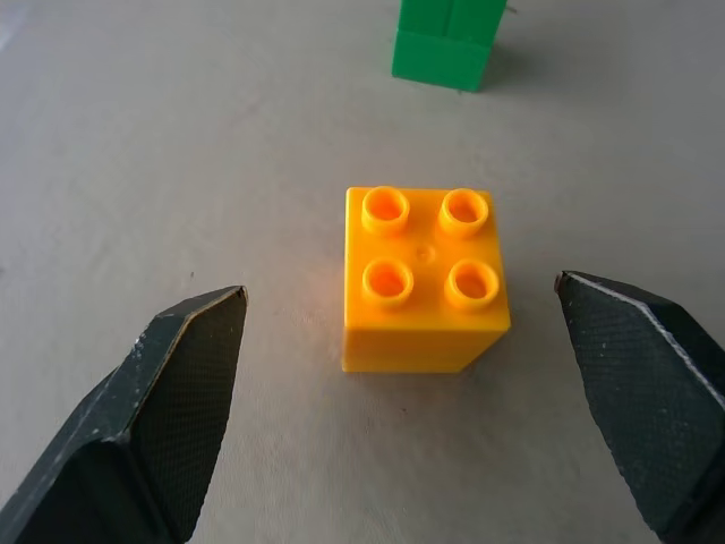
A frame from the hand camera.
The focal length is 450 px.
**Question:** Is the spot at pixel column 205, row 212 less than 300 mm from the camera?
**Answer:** Yes.

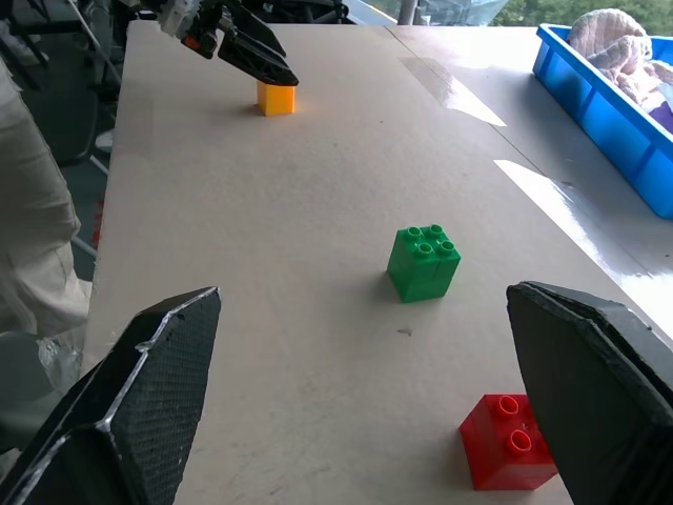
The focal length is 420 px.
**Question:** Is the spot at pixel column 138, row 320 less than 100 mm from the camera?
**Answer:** Yes.

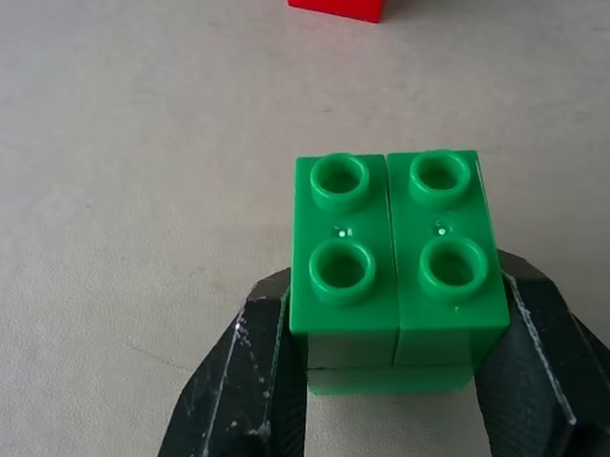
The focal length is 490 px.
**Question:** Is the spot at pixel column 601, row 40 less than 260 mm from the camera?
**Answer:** Yes.

